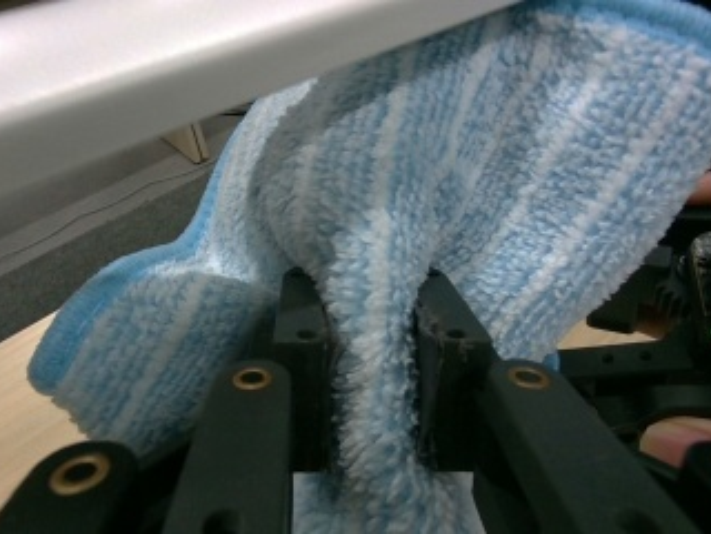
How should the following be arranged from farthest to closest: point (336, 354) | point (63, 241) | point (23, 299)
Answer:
point (63, 241)
point (23, 299)
point (336, 354)

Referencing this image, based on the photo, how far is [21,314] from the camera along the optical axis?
125.0cm

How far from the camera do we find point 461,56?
92 mm

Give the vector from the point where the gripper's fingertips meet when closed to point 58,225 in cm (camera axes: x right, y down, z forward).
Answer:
(-97.9, -14.3, 140.2)

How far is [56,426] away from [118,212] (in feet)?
4.45

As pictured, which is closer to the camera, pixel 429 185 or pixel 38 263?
pixel 429 185

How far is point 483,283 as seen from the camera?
0.10 m

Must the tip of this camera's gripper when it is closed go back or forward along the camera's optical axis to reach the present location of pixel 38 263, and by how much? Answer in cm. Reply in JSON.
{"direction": "forward", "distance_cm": 127.9}

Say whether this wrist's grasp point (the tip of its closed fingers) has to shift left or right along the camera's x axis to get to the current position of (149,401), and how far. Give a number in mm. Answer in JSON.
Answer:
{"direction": "left", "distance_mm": 43}

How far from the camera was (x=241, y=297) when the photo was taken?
0.10 m

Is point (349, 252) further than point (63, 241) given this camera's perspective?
No

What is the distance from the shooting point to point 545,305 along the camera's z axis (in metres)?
0.10

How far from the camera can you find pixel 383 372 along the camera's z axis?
83 mm

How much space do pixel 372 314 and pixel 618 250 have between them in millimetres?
52

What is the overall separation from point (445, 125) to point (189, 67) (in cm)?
4.8

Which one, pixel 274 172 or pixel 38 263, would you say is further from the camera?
pixel 38 263

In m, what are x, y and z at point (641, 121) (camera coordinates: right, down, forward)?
(0.052, -0.027, 0.092)

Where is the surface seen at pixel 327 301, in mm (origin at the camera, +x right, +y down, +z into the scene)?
(-5, 6, 88)

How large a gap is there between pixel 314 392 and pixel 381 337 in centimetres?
1.6

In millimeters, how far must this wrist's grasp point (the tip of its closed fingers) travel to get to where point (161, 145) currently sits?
1953

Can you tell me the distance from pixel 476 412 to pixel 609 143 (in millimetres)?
57

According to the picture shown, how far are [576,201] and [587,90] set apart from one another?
21mm

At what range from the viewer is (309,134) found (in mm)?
90

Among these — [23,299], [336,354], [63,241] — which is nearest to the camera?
[336,354]

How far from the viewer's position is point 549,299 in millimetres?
100

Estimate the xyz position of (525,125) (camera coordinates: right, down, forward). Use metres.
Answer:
(0.033, -0.028, 0.098)

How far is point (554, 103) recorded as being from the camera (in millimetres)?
95
